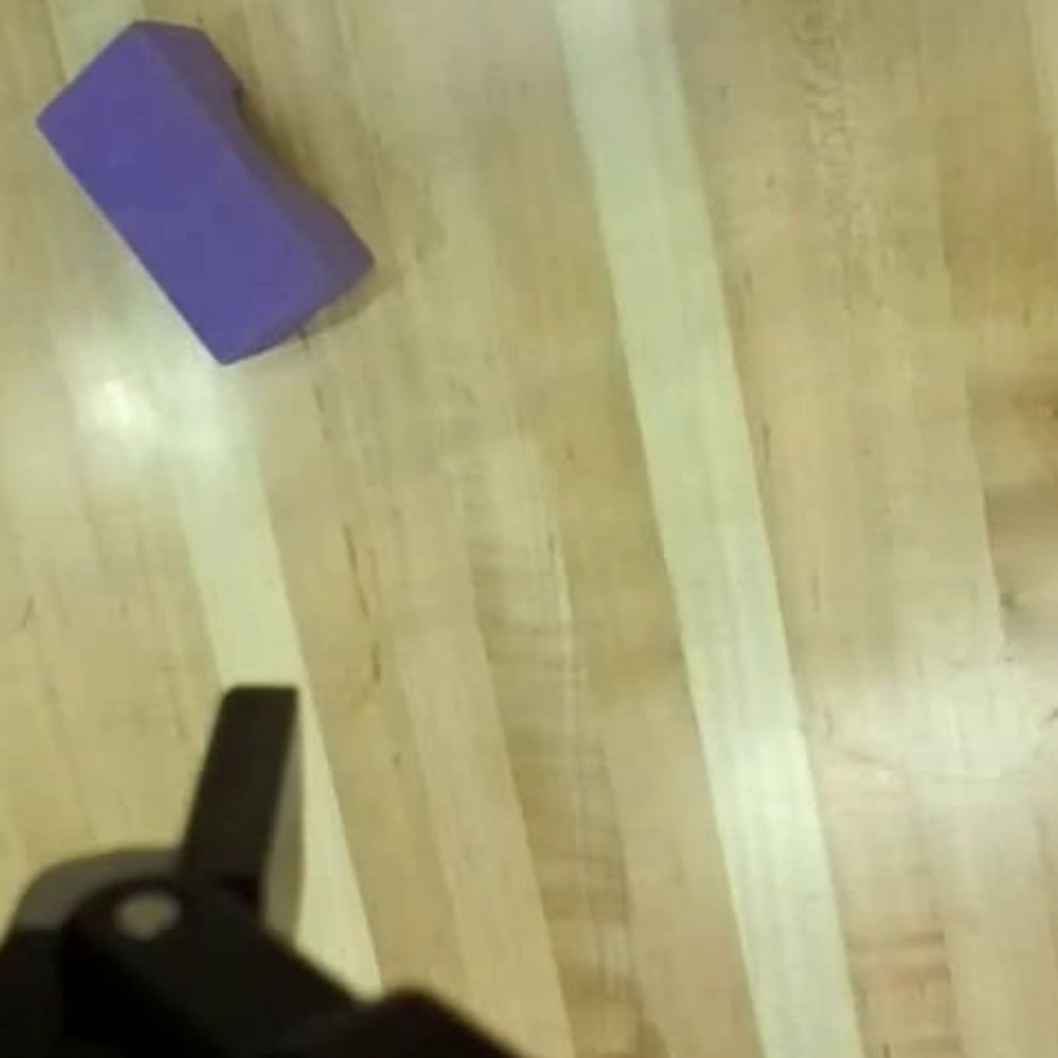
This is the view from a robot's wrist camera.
1. Looking at the picture, what's the actual width of the purple block?
1: 22 millimetres
2: 42 millimetres
2: 42 millimetres
2. Okay, and how long is the purple block?
1: 53 millimetres
2: 80 millimetres
2: 80 millimetres
3. Could you estimate how far the purple block is from the camera?
1: 386 millimetres
2: 261 millimetres
3: 570 millimetres
4: 177 millimetres
1: 386 millimetres
